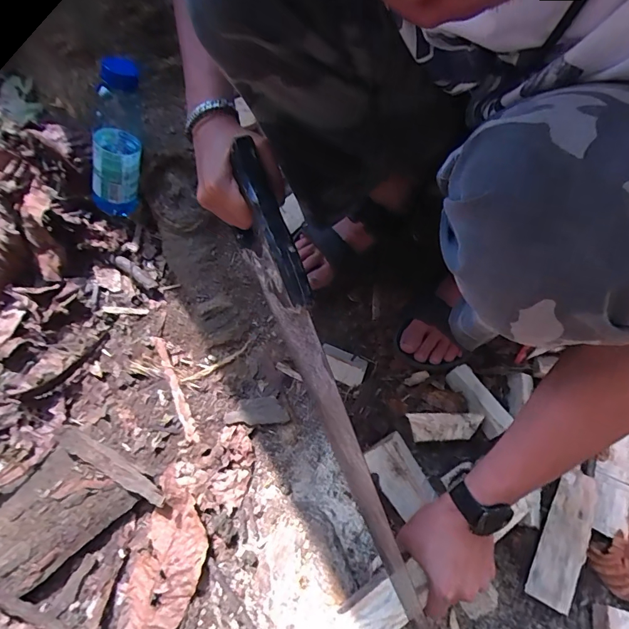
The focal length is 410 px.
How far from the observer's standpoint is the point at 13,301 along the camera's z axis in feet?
1.951

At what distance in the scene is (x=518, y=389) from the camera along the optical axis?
0.568 meters

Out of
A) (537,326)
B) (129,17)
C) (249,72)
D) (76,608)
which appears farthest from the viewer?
(129,17)

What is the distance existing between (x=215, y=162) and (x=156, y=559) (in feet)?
1.474

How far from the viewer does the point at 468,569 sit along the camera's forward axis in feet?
1.354

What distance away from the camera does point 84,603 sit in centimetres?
48.8

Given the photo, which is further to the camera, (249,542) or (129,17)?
(129,17)

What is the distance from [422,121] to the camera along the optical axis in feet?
1.393

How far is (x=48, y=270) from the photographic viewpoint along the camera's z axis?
612mm

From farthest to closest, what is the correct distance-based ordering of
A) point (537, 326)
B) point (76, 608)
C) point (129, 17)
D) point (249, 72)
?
point (129, 17) → point (76, 608) → point (249, 72) → point (537, 326)

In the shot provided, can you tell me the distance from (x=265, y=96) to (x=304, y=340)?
221mm

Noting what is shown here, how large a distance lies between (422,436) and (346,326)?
18.7 centimetres

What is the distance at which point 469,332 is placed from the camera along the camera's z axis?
400 millimetres

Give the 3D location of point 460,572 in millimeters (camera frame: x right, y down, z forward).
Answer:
(145, 257, 411)

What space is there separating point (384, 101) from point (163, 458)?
0.484m

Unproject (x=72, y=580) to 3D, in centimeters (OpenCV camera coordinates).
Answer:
(-29.2, 32.1, 49.8)

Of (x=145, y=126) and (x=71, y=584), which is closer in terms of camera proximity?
(x=71, y=584)

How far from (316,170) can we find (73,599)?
1.874ft

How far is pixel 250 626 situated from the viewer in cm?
45.1

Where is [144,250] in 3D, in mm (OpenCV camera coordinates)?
(-256, -96, 621)

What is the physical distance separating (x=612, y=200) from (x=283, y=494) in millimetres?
463

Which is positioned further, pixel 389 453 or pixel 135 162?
pixel 135 162

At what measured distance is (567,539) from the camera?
48.7 centimetres
